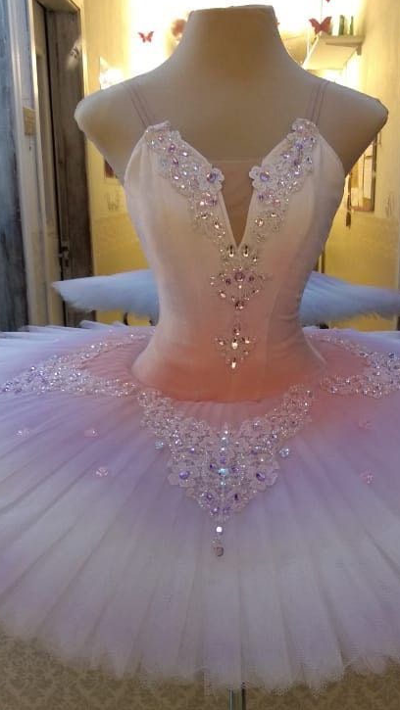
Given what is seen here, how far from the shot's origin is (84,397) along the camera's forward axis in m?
1.04

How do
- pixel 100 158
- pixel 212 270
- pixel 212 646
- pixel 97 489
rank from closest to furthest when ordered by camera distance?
pixel 212 646 < pixel 97 489 < pixel 212 270 < pixel 100 158

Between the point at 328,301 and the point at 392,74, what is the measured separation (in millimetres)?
431

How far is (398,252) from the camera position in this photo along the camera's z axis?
4.87 feet

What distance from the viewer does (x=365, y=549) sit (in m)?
0.74

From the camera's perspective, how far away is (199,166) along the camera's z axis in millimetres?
1016

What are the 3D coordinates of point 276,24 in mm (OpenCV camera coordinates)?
(114, -484, 1124)

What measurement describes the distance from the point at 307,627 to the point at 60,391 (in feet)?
1.74

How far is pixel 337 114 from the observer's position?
1.08 m

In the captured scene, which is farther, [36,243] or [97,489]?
[36,243]

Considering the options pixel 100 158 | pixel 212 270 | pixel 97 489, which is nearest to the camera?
pixel 97 489

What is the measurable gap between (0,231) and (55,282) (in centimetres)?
15

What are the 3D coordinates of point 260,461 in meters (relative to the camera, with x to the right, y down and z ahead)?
(0.07, 0.13, 0.86)

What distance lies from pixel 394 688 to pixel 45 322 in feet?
3.55

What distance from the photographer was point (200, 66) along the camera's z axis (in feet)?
3.58

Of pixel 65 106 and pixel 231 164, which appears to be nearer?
pixel 231 164

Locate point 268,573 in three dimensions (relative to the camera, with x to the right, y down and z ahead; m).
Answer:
(0.07, 0.22, 0.73)

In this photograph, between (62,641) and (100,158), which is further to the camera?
(100,158)

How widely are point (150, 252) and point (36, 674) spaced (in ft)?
3.41

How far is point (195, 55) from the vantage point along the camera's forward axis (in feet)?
3.59

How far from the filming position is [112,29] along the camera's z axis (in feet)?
4.62

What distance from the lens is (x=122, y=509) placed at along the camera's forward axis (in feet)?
2.63

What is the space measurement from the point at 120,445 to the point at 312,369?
0.32m
